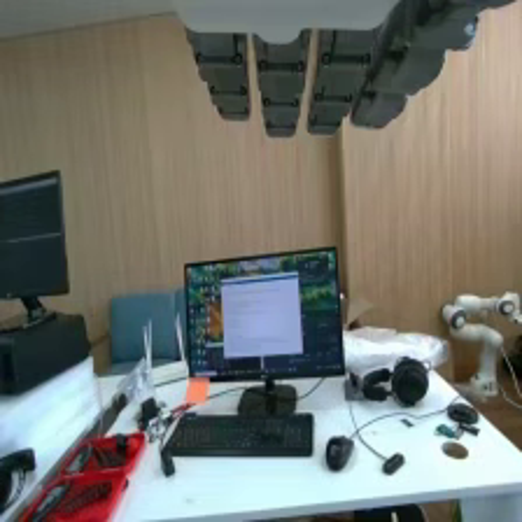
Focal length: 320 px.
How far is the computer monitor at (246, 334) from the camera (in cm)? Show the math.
Real size ≈ 53.2 cm
Opposite edges: (187, 339), (340, 327)
Size in the image = √((340 − 187)² + (339 − 327)²) = 153 px
Distance from the camera = focal length × real size / size in the image = 320 × 53.2 / 153 = 111.3 cm
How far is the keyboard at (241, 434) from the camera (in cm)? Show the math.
Real size ≈ 42.4 cm
Opposite edges: (173, 434), (311, 434)
Size in the image = 311 − 173 = 138 px
Distance from the camera = focal length × real size / size in the image = 320 × 42.4 / 138 = 98.3 cm
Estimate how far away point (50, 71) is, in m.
2.65
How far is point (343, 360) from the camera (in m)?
1.04
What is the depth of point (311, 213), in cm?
268.3
